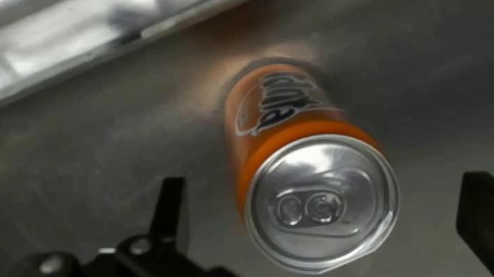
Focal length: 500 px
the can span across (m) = 0.048
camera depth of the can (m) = 0.170
